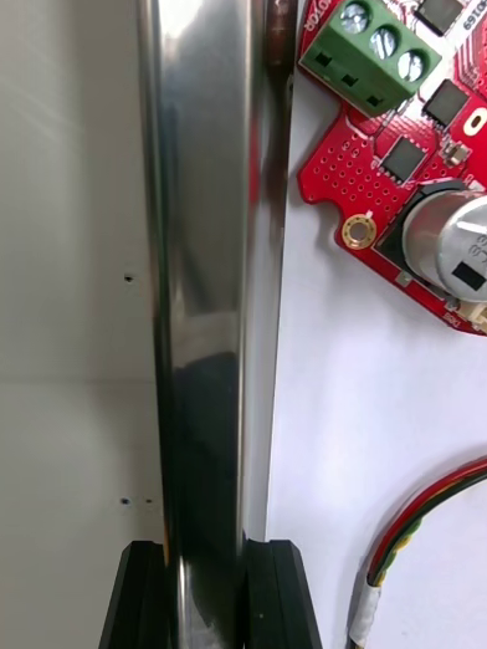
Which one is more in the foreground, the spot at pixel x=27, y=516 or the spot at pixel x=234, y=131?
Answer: The closer one is the spot at pixel x=234, y=131.
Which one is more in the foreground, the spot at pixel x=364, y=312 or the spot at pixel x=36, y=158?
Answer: The closer one is the spot at pixel x=36, y=158.
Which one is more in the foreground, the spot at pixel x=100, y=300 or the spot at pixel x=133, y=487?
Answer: The closer one is the spot at pixel x=100, y=300.
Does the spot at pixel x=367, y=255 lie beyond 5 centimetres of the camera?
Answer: yep
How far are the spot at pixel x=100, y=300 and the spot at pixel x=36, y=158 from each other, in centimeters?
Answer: My estimate is 3.0 centimetres.
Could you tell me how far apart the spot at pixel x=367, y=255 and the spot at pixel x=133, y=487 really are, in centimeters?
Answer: Estimated: 8.0 centimetres.
